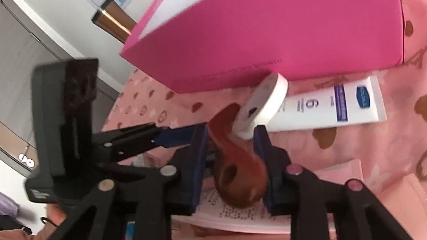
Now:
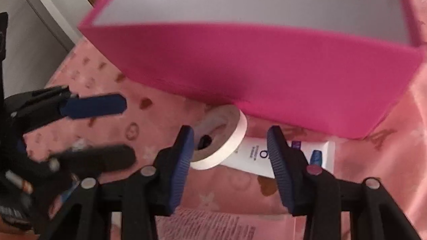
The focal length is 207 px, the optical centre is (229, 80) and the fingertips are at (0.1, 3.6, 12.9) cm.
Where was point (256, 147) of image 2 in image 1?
[301, 100]
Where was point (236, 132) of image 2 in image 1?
[276, 89]
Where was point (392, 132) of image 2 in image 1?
out of view
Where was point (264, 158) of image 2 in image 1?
[311, 108]
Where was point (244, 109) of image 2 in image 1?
[283, 73]
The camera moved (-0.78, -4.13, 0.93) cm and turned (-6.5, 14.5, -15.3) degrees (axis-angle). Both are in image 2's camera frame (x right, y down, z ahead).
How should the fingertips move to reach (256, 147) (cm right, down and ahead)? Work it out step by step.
In image 1: (301, 100)
Lens distortion: small
With the camera's turn undone = (301, 100) rotated by (6.5, -14.5, 15.3) degrees = (242, 87)
Disparity in y = 87 - 147 = -60 px
Pixels from centre = 87 - 80 = 7 px
Depth = (focal length × move down - pixels from centre × move ahead) / disparity = (207 × (-4.13) - 7 × 0.93) / (-60) = (-854.91 - 6.51) / (-60) = -861.42 / (-60) = 14.4 cm
Right of the camera ≈ 2.0 cm
Down from the camera ≈ 4.9 cm
Offset = (right, down, depth) - fingertips = (2.0, 4.9, 14.4) - (0.1, 3.6, 12.9) = (1.9, 1.3, 1.5) cm
Is that point where the fingertips would close? maybe
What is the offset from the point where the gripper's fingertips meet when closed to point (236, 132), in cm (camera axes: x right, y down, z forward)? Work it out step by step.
In image 1: (276, 89)
Lens distortion: small
With the camera's turn undone = (276, 89) rotated by (6.5, -14.5, 15.3) degrees = (223, 71)
Disparity in y = 71 - 132 = -61 px
Pixels from centre = 71 - 80 = -9 px
Depth = (focal length × move down - pixels from centre × move ahead) / disparity = (207 × (-4.13) - (-9) × 0.93) / (-61) = (-854.91 - (-8.37)) / (-61) = -846.54 / (-61) = 13.9 cm
Right of the camera = (x - centre x) × depth / focal length = (236 - 229) × 13.9 / 207 = 0.5 cm
Down from the camera = (y - centre y) × depth / focal length = (132 - 80) × 13.9 / 207 = 3.5 cm
Offset = (right, down, depth) - fingertips = (0.5, 3.5, 13.9) - (0.1, 3.6, 12.9) = (0.4, -0.1, 1.0) cm
Is that point where the fingertips would close? maybe
